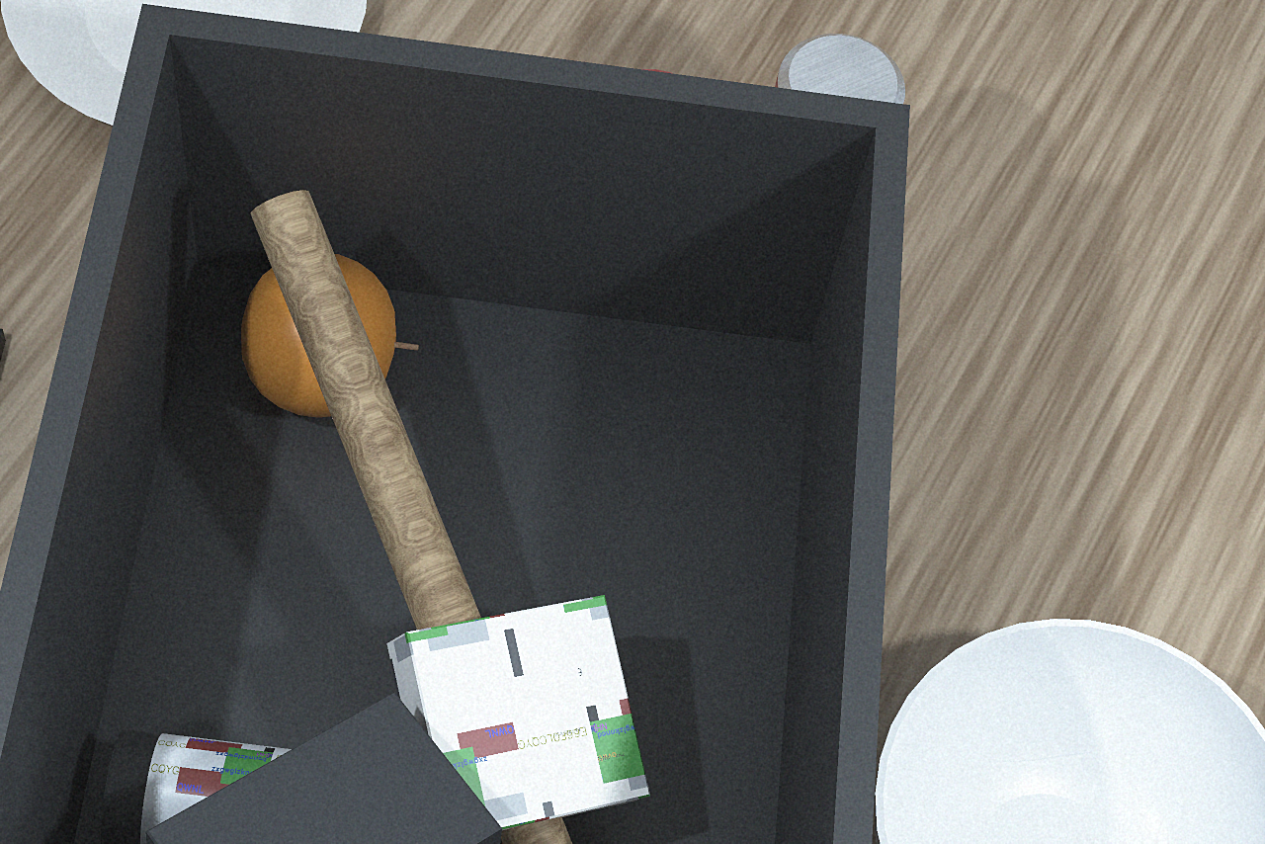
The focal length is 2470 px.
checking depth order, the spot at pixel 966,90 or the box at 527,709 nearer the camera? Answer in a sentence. It's the box at 527,709.
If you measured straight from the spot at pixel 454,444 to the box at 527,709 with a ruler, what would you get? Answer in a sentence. It's about 6.7 inches.
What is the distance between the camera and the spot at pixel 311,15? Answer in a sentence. It's roughly 45.6 inches from the lens.
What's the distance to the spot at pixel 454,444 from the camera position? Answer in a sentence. Its depth is about 41.9 inches.
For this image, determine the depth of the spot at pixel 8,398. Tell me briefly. Looks like 41.7 inches.
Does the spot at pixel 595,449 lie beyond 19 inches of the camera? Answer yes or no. yes
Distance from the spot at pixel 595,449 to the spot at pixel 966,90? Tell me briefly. Roughly 10.6 inches in a straight line.
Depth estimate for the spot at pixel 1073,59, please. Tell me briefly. About 47.1 inches from the camera.
